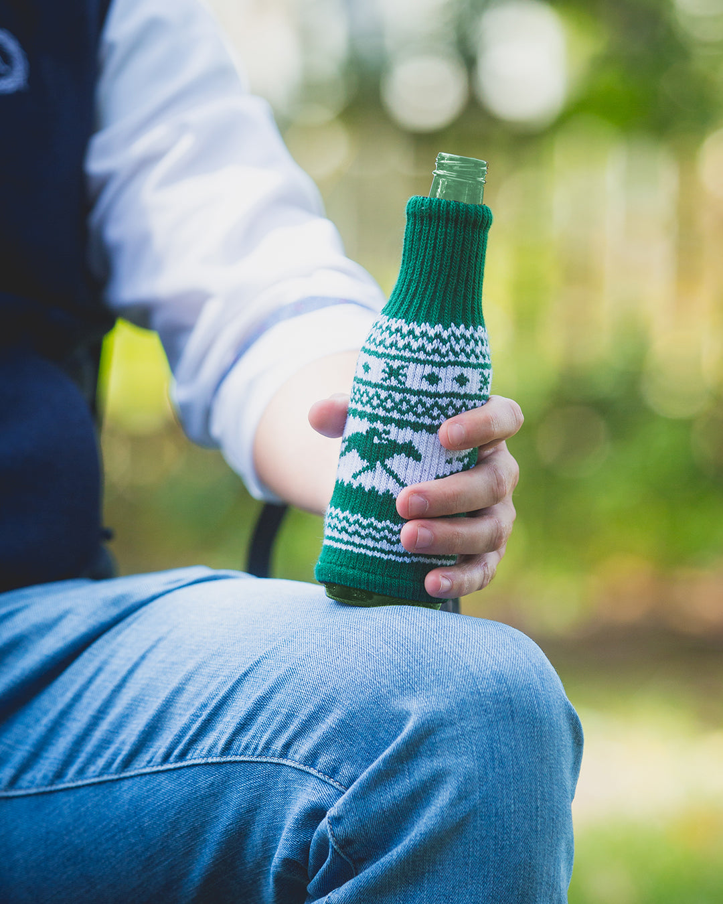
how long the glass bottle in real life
approximately 23 cm

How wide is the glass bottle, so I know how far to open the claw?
approximately 6 cm

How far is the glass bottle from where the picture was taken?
approximately 70 cm

